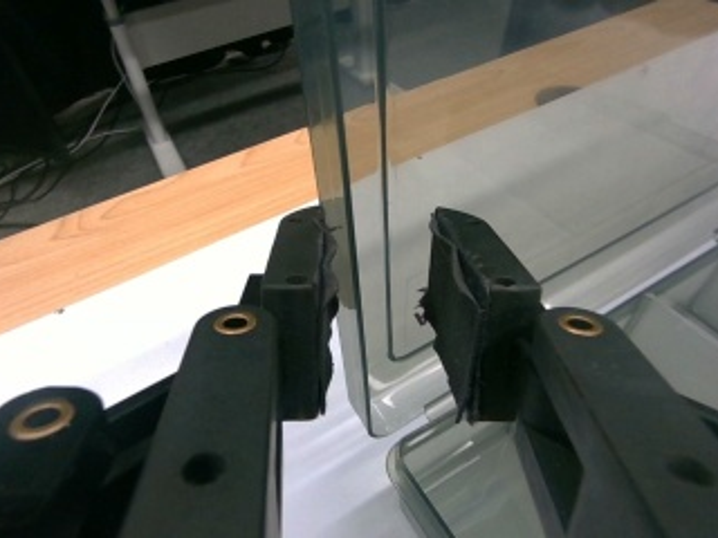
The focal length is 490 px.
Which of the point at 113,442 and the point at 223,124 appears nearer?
the point at 113,442

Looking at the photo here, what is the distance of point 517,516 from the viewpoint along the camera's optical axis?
0.15 meters

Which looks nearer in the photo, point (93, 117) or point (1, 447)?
point (1, 447)

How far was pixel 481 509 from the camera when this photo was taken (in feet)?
0.50

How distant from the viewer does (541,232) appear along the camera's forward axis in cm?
16.4

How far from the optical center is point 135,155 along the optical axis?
4.948 ft

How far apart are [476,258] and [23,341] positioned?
0.21 m

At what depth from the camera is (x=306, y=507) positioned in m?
0.16

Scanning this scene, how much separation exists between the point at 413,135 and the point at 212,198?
226mm

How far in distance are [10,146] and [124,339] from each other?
4.977 feet

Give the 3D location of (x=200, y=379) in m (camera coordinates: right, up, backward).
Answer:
(-0.021, -0.015, -0.064)

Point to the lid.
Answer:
(566, 169)

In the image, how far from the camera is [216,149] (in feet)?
4.96

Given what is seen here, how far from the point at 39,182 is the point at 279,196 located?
1.48 meters

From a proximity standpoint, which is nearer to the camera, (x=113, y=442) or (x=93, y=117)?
(x=113, y=442)

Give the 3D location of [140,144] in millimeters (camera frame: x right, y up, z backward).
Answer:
(-711, 405, -1553)

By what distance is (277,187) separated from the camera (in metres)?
0.30

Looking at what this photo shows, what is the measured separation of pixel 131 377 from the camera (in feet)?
0.63
